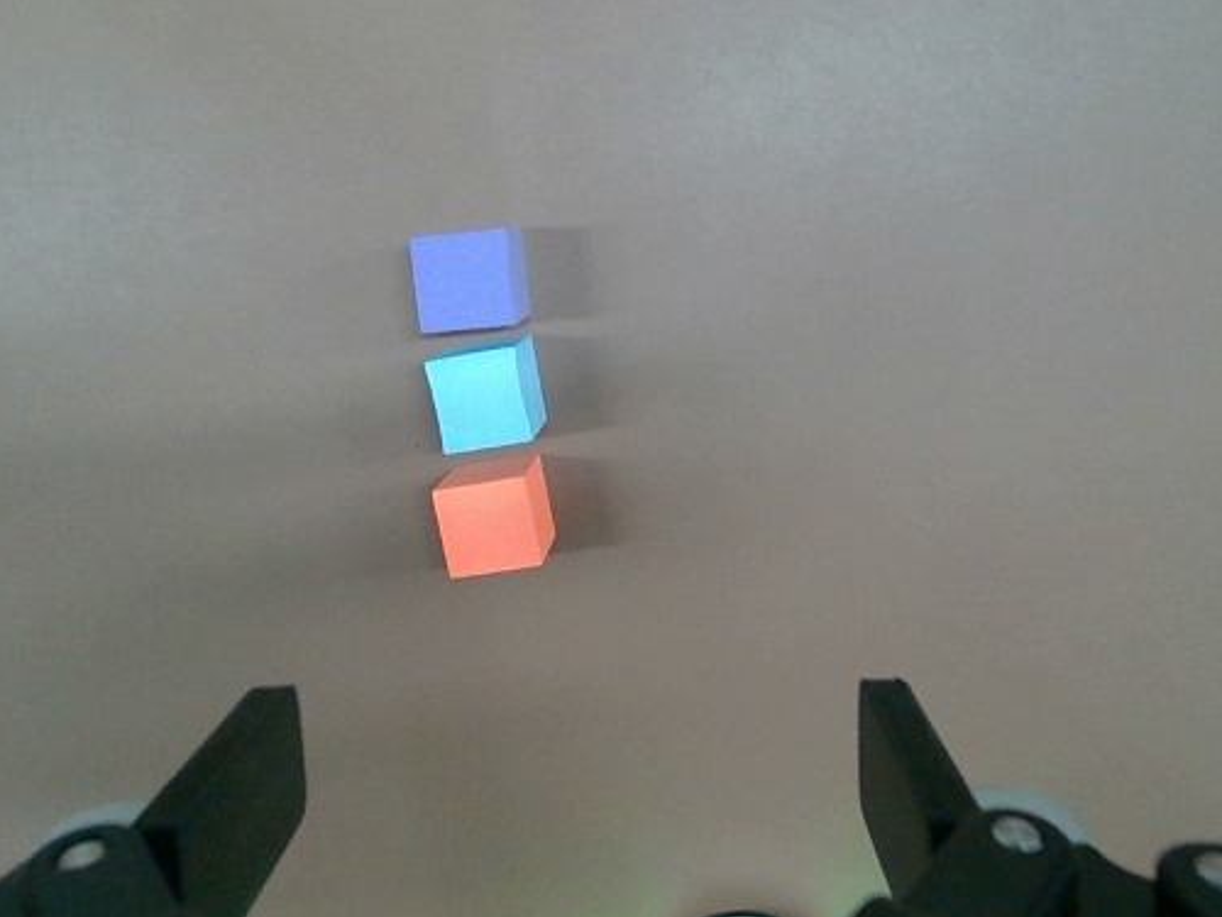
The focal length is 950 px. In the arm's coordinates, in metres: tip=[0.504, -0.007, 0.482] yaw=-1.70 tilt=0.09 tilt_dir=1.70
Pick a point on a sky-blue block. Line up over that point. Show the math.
Sky-blue block: at (487, 397)
Spot straight below the gripper: (681, 342)
Offset right in the picture ≈ -0.120 m
Offset up in the picture ≈ -0.027 m
Picture right, in the arm's axes = (cos(yaw), sin(yaw)) = (cos(-1.70), sin(-1.70)) = (-0.129, -0.992)
Picture up, in the arm's axes = (-sin(yaw), cos(yaw)) = (0.992, -0.129)
Move = offset right · picture right + offset up · picture up = -0.120 · (-0.129, -0.992) + (-0.027) · (0.992, -0.129) = (-0.011, 0.123) m
Target = tip + move = (0.504, -0.007) + (-0.011, 0.123) = (0.493, 0.116) m
Length of the move = √((-0.011)² + 0.123²) = 0.123 m
Already lined up (within 0.02 m)? 0.123 ≥ 0.02, so no
